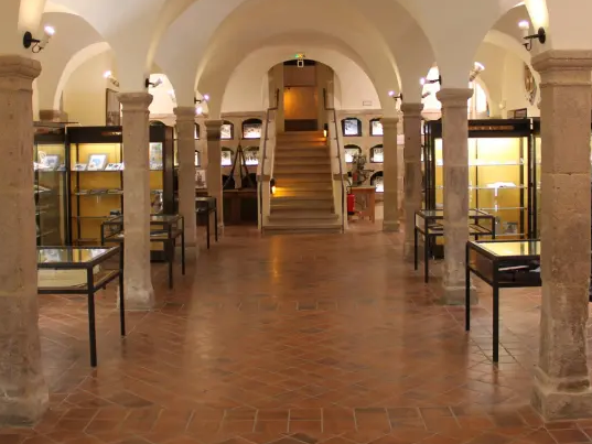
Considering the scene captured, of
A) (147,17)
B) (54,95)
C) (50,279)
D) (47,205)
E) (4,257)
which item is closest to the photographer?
(4,257)

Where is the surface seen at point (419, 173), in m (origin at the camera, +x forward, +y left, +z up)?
(12.57, -2.31, 0.91)

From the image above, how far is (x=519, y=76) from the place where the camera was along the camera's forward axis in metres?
17.8

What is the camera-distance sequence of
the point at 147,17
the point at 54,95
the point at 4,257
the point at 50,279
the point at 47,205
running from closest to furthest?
the point at 4,257 < the point at 50,279 < the point at 147,17 < the point at 47,205 < the point at 54,95

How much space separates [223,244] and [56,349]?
7886mm

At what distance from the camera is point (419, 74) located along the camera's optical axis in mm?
12767

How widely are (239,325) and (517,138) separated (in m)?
6.14

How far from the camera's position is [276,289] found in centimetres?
984

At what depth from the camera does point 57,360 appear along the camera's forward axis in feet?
21.7

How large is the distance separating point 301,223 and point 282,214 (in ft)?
3.04

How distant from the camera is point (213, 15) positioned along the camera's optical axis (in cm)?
1142

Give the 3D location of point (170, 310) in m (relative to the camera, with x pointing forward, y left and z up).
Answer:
(8.68, 1.60, -1.12)

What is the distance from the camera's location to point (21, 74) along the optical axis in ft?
16.3

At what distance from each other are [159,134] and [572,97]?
881cm

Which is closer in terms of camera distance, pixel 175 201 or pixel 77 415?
pixel 77 415

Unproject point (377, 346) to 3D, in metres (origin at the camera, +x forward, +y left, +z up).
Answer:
(6.94, -0.83, -1.26)

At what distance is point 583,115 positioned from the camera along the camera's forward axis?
4.90 metres

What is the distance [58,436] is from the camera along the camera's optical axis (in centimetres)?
489

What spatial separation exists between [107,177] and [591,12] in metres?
9.50

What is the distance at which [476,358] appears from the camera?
6.45 m

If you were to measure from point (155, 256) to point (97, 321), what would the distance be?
4.38m

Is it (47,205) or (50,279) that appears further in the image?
(47,205)
